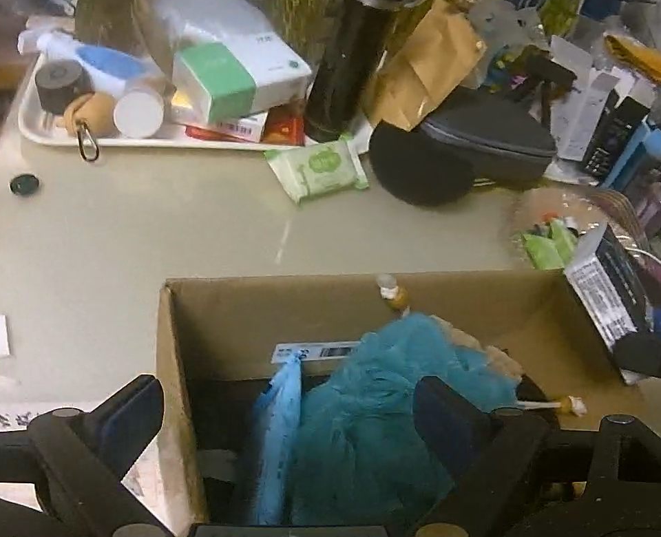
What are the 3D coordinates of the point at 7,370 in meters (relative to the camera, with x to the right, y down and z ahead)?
(-0.244, 0.078, 0.326)

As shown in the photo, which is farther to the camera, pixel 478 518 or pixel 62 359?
pixel 62 359

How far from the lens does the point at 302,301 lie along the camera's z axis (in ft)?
0.847

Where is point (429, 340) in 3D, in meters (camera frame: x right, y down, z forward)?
(0.047, 0.034, 0.236)

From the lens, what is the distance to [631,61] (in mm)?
785

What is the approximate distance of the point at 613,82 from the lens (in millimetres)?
678

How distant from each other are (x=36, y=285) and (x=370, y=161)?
0.379 metres

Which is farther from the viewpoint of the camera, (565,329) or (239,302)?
(565,329)

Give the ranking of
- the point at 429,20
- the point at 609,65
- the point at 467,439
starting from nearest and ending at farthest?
the point at 467,439
the point at 429,20
the point at 609,65

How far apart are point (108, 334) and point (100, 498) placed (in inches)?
13.47

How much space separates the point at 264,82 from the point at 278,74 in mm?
22

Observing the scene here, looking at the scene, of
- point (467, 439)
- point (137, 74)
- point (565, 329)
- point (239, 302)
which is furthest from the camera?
point (137, 74)

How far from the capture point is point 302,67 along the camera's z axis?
1.791ft

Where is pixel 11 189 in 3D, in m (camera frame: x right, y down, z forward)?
(-0.314, -0.079, 0.430)

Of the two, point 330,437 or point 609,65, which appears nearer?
point 330,437

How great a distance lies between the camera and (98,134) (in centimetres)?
47.9

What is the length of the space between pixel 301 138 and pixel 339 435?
1.469ft

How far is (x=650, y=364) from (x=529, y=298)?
4.83 inches

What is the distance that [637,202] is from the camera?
2.230 feet

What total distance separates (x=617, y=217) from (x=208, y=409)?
612 mm

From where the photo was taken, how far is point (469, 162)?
0.609m

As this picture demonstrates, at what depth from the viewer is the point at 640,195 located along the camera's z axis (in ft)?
2.212

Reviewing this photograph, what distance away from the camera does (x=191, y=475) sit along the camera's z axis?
172 millimetres
